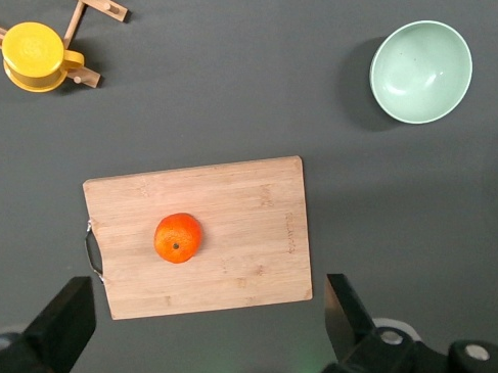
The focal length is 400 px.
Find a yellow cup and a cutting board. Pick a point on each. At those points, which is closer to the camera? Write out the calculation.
Yellow cup: pixel (39, 60), depth ≈ 46.3 cm
Cutting board: pixel (252, 260), depth ≈ 61.9 cm
Depths: 46.3 < 61.9
Closer: yellow cup
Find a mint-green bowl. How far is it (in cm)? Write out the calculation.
Pixel: (420, 73)
Edges: (421, 21), (421, 123)
Size in pixels = 123 - 21 = 102 px
Actual size ≈ 13.4 cm
Depth = focal length × actual size / size in pixels = 400 × 13.4 / 102 = 52.5 cm
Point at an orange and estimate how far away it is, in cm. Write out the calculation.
Pixel: (177, 238)
Edges: (177, 214), (177, 263)
Size in pixels = 263 - 214 = 49 px
Actual size ≈ 6.9 cm
Depth = focal length × actual size / size in pixels = 400 × 6.9 / 49 = 56.3 cm
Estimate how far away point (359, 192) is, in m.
0.607
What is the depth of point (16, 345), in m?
0.104
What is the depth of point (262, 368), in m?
0.674
